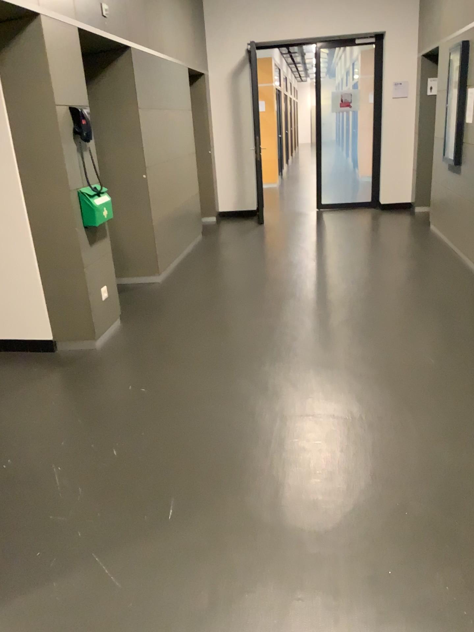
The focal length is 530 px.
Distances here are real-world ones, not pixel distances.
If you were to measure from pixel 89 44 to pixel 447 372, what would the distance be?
3853 mm

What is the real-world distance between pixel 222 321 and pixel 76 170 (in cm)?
148

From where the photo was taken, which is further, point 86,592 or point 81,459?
point 81,459

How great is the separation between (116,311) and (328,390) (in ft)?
6.25

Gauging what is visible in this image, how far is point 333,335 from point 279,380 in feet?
2.41

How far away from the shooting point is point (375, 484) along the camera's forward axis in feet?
7.02

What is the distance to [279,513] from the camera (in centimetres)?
202

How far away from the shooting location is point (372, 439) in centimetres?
243

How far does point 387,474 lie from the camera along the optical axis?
2.19 meters

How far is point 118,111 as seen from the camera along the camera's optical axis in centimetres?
465

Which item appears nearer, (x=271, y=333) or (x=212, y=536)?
(x=212, y=536)

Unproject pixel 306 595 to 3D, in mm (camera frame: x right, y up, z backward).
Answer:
(223, -908, -1670)

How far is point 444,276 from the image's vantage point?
4.63m

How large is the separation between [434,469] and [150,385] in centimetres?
161

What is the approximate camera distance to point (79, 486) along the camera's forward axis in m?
2.25

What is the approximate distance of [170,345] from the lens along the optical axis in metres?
3.62

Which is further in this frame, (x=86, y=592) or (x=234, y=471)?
(x=234, y=471)

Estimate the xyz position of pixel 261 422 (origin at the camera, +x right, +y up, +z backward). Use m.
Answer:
(0.13, -0.57, -2.64)

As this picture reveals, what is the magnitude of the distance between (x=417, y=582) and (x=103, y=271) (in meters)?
2.89

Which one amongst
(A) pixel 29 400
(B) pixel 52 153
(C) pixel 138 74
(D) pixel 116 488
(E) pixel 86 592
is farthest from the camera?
(C) pixel 138 74

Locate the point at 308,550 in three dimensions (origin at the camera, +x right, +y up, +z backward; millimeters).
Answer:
(253, -842, -1833)

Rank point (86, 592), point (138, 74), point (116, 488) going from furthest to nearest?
point (138, 74)
point (116, 488)
point (86, 592)

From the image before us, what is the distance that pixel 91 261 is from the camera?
3.66 meters
